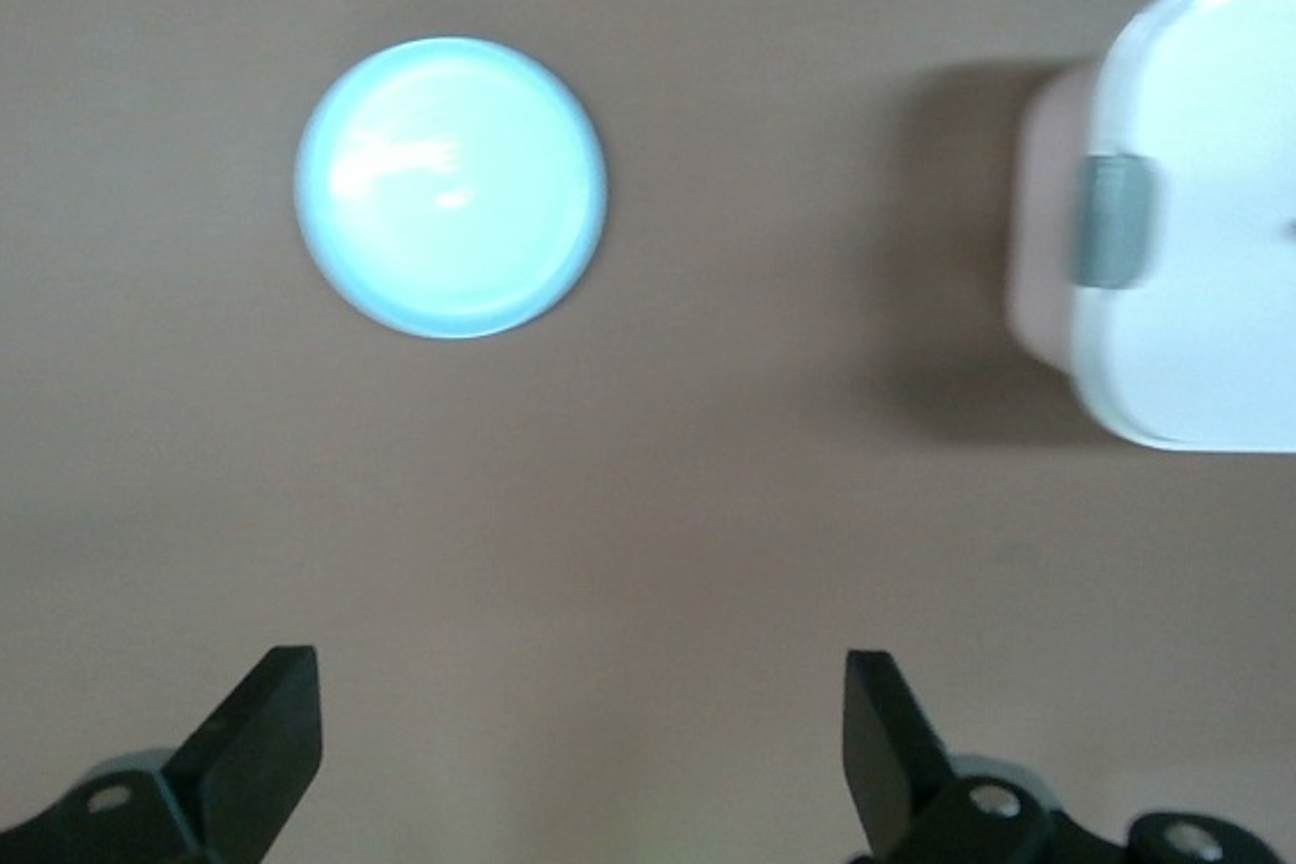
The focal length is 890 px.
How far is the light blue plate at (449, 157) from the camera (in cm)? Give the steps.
True span ≈ 19.3 cm
Opposite edges: (297, 188), (605, 188)
Apparent span = 605 - 297 = 308 px
Depth = focal length · true span / apparent span = 890 · 19.3 / 308 = 55.8 cm
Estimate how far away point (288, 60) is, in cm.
55.2
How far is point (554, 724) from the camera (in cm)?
64.8
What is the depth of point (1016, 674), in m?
0.657
